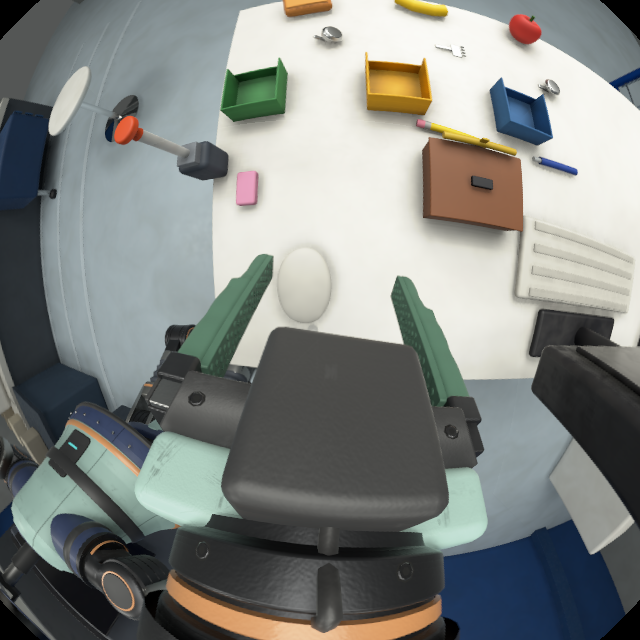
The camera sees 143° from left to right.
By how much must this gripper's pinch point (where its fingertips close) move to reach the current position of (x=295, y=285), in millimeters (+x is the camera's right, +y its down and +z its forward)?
(-48, -25, 234)

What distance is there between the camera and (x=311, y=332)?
0.167ft

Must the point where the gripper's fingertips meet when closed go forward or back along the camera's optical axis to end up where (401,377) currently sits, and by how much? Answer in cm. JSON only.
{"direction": "back", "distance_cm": 12.2}

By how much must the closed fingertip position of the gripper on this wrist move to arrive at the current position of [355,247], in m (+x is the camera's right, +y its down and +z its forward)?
(0.048, -0.087, 0.231)

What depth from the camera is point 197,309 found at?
1.301 m

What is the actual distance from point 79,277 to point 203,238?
1.364 meters

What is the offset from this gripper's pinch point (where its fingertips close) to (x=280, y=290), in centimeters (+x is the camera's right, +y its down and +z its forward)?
(-7.3, -1.9, 24.5)

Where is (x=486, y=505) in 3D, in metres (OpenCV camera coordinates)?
(1.458, 1.624, 1.488)

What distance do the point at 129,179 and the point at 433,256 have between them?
1765mm

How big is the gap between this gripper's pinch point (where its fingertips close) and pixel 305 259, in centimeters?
23.3

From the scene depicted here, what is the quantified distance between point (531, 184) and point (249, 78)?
0.558 meters

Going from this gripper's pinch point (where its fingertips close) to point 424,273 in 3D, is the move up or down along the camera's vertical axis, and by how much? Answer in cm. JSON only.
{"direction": "up", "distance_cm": 4.7}

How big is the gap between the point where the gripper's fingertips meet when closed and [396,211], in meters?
0.274

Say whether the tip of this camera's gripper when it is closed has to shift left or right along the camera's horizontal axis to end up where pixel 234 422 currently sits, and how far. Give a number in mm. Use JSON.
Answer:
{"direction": "left", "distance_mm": 29}

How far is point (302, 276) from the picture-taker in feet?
1.294

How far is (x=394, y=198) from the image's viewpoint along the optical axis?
0.365 m

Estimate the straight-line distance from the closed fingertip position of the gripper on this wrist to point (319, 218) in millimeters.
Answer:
262

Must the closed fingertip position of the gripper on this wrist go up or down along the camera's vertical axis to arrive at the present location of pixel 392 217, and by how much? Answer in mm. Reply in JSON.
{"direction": "up", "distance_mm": 134}

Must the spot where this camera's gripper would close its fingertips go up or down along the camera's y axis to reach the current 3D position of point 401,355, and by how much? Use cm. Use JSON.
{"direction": "down", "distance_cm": 3.6}

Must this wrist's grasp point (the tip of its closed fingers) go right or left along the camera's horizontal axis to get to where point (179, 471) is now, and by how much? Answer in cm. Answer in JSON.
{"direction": "left", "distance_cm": 3.8}
